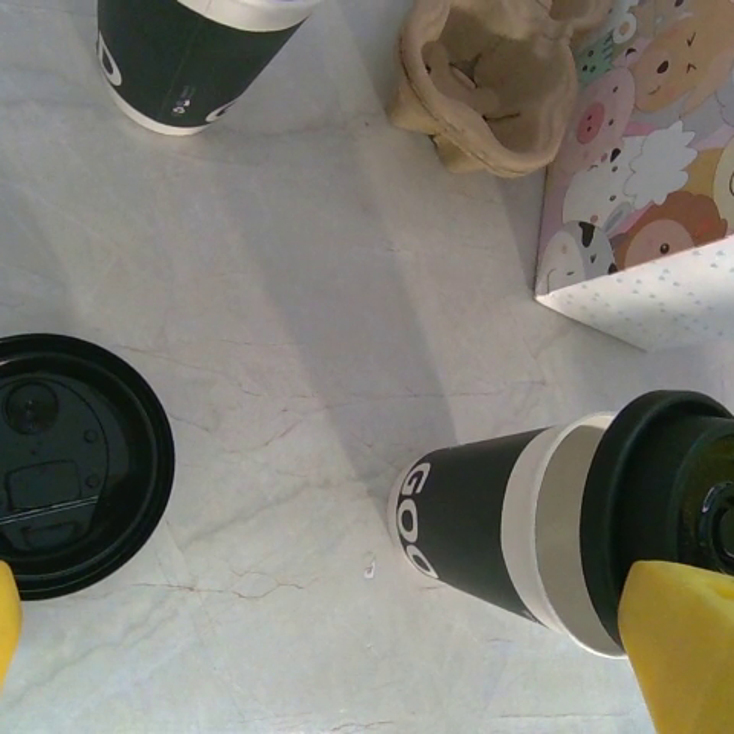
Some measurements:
As the wrist camera sees it, which direction, right or left, takes the gripper away from contact with the black lid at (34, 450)? Answer in JSON. Answer: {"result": "right"}
If the cup were pushed straight toward the black lid, which way would it move from the camera's view, right or left? Answer in JSON. Answer: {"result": "left"}
Facing the lens head-on, would the cup be off to your left or right? Answer in JSON. Answer: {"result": "right"}
